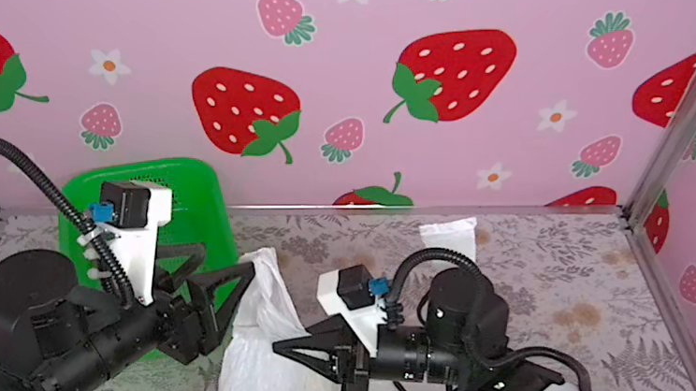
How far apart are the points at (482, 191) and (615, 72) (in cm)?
28.7
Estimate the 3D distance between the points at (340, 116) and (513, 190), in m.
0.362
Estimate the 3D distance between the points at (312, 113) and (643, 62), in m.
0.518
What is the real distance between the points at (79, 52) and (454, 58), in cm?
57.0
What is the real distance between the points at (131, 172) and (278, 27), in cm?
36.4
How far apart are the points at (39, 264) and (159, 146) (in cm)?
74.1
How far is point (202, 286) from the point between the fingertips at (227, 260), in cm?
9.1
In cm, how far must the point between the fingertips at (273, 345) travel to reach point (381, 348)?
11.4
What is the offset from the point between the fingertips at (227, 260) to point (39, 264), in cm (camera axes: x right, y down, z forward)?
-11.6, 0.6, -15.6
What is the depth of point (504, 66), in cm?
106.5
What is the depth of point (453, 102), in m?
1.115
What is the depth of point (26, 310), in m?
0.430
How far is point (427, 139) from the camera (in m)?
1.165
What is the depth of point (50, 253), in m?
0.470
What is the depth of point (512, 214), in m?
1.245
